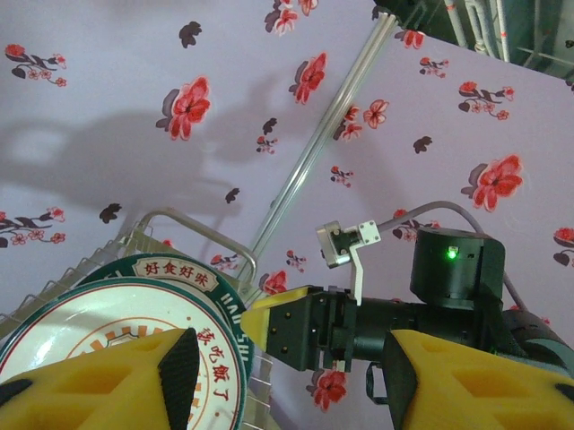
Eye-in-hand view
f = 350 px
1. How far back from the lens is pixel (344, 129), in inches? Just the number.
34.3
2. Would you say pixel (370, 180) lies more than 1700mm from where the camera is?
Nope
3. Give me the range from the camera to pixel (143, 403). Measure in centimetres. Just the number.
6.3
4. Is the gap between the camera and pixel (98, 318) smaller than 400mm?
Yep
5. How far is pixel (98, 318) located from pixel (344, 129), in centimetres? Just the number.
73.0
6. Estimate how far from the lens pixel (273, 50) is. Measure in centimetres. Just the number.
66.9
